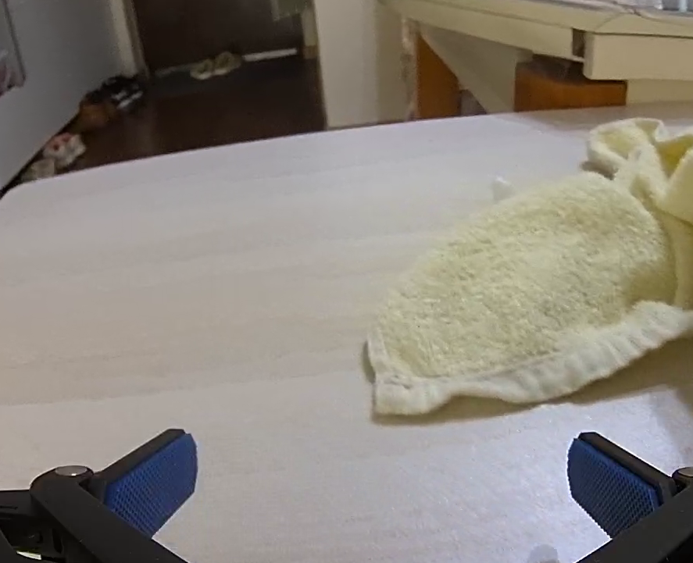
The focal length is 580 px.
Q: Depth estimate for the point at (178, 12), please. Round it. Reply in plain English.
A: Approximately 308 centimetres.
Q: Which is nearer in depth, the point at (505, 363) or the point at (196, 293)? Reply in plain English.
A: Should be the point at (505, 363).
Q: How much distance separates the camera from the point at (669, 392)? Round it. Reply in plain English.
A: Looks like 20 centimetres.
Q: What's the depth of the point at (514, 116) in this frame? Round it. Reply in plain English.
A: I'd estimate 46 centimetres.
